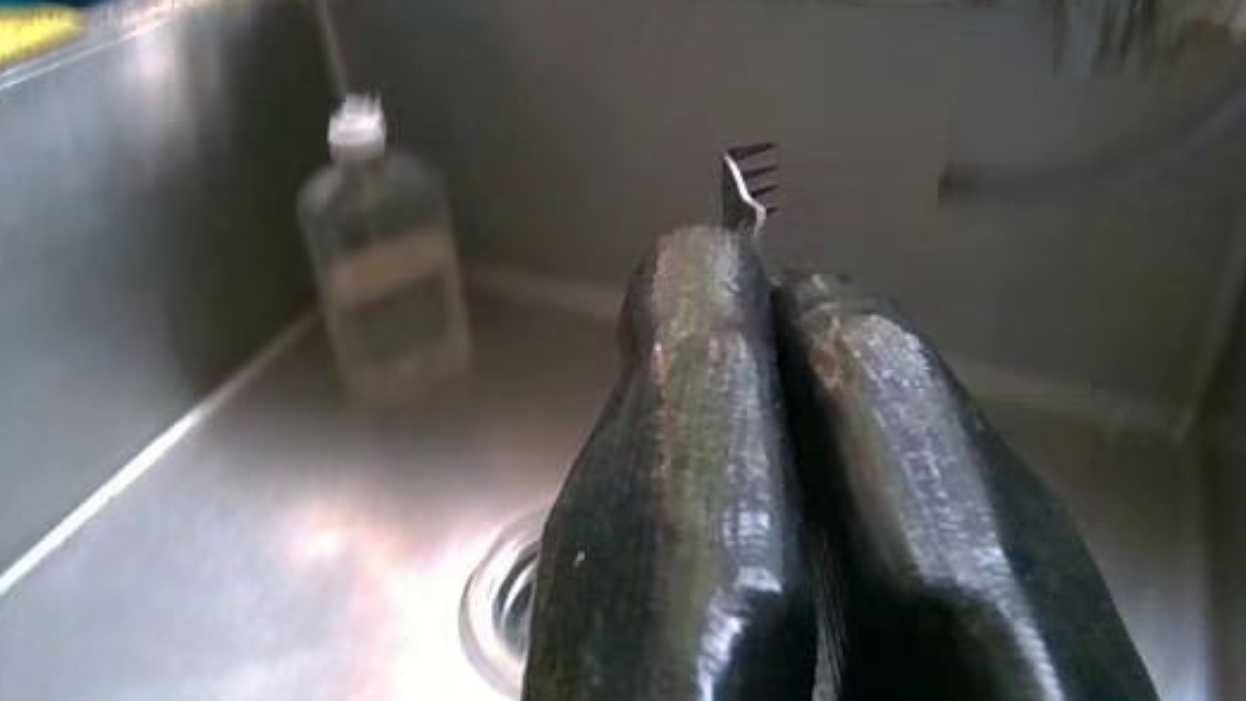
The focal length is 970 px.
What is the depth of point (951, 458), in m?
0.06
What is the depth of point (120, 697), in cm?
41.7
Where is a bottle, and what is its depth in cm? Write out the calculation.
Location: (375, 220)
Edge pixels: (313, 264), (450, 232)
Apparent span = √((450 − 313)² + (264 − 232)²) = 141 px
Actual span ≈ 7.5 cm
Distance = focal length × actual span ÷ apparent span = 970 × 7.5 ÷ 141 = 51.6 cm
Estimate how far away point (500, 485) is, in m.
0.52
